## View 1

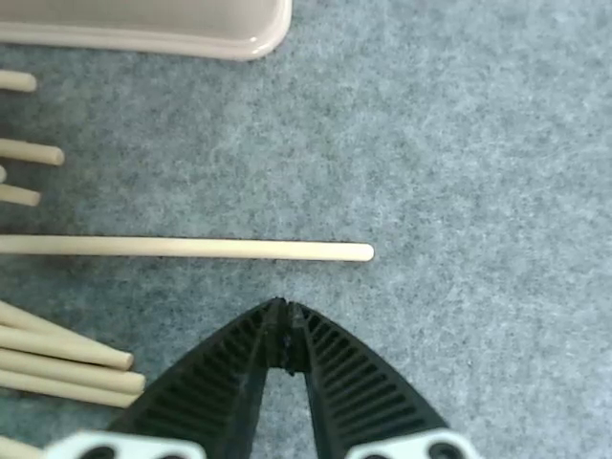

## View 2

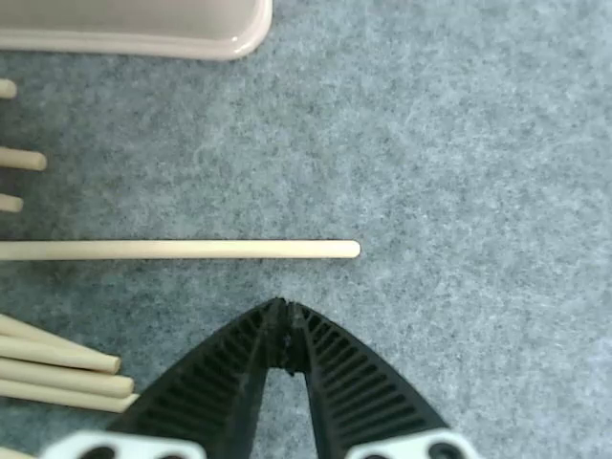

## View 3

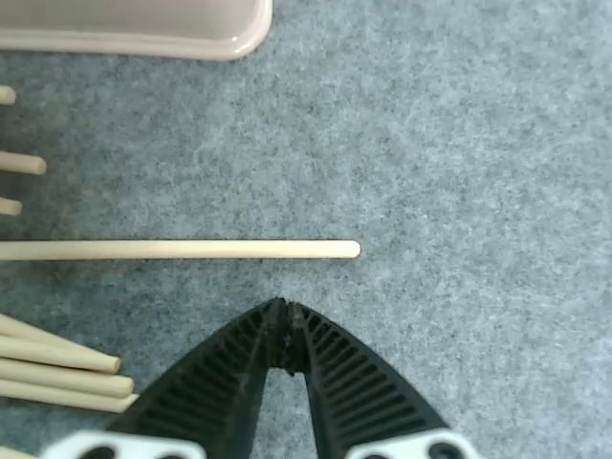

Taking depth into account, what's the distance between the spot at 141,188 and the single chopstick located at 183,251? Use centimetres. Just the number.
2.6
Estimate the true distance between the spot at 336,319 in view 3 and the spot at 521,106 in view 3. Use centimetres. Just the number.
10.0
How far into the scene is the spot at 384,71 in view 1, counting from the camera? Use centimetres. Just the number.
15.3
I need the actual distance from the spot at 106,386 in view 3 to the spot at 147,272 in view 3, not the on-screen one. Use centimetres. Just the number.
3.5
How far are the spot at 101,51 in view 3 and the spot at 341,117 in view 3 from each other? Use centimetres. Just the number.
8.4
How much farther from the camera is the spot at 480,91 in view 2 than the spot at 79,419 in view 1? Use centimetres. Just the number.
2.6
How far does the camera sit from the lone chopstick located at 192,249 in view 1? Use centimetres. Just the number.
13.5
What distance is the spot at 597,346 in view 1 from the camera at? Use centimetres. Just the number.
14.3
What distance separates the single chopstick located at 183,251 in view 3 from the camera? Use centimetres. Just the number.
13.5
